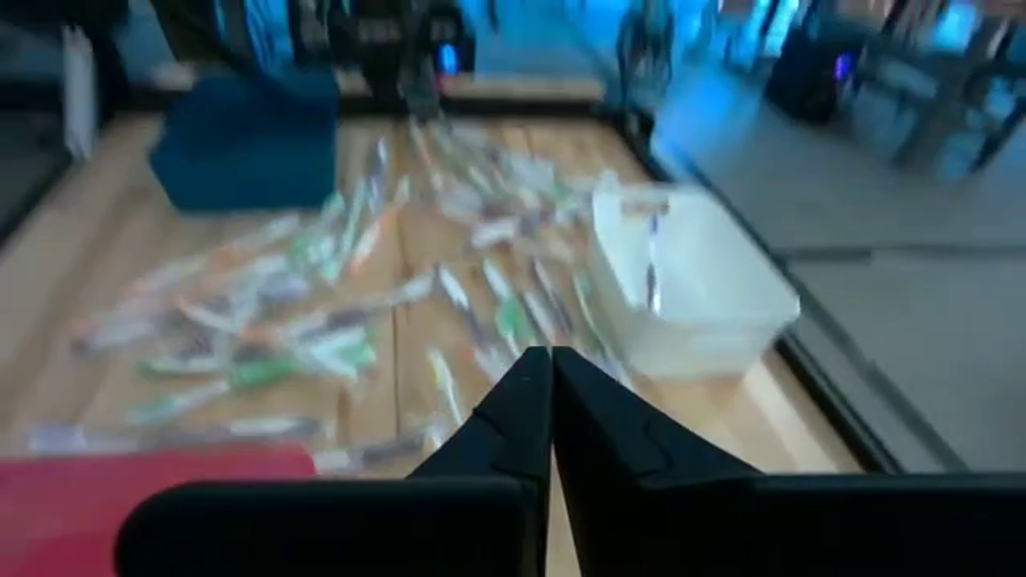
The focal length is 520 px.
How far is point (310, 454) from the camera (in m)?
0.37
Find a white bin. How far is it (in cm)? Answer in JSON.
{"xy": [702, 326], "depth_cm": 40.4}
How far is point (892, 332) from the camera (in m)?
1.80
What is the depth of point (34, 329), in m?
0.43
